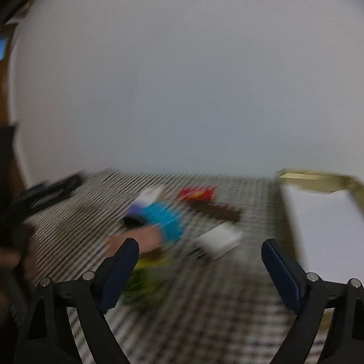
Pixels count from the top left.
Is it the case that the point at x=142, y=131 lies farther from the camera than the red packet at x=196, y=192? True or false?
True
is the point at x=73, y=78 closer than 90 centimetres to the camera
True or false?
True
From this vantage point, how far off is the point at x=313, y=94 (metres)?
0.279
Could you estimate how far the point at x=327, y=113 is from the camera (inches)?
11.1
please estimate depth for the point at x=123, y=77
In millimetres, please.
466
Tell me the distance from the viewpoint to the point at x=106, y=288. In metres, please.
0.063
